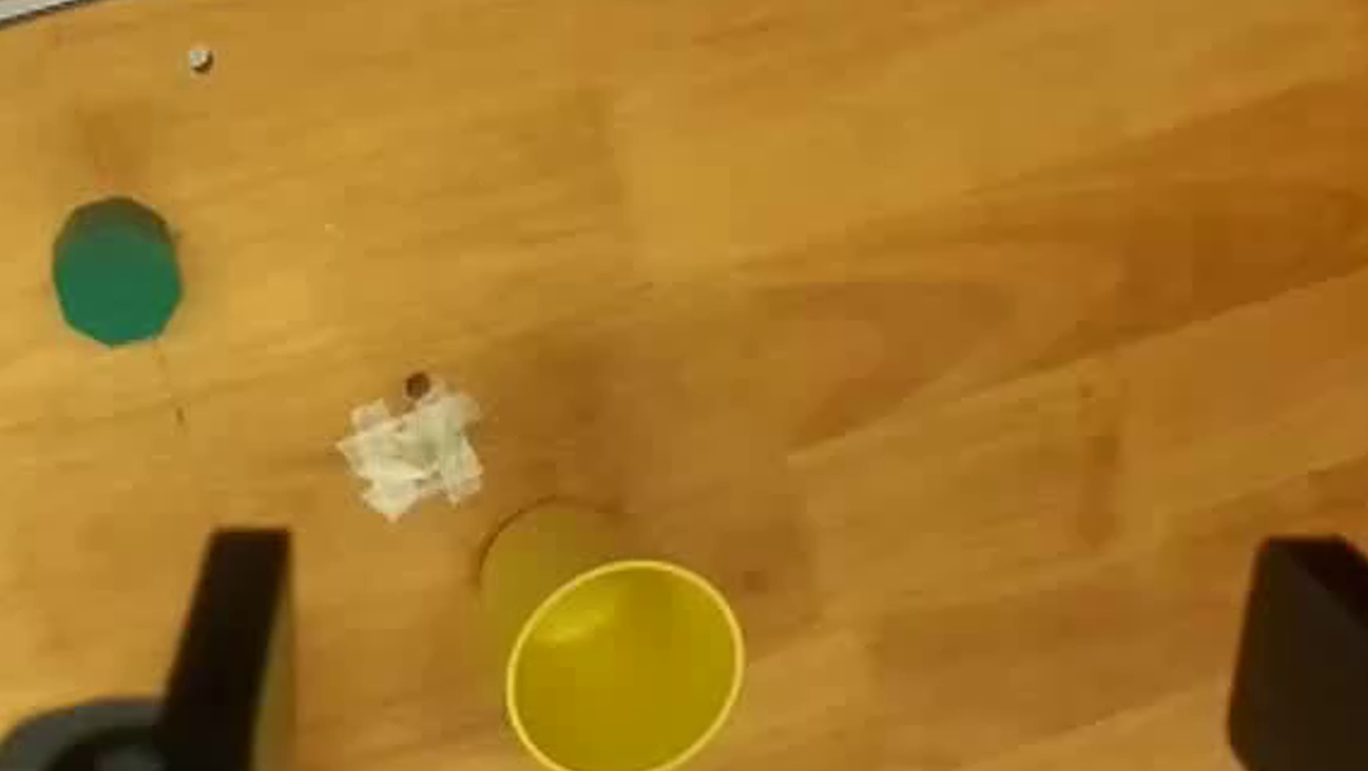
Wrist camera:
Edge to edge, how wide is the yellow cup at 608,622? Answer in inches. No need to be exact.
About 4 in.
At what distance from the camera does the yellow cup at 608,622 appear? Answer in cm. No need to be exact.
About 64 cm.
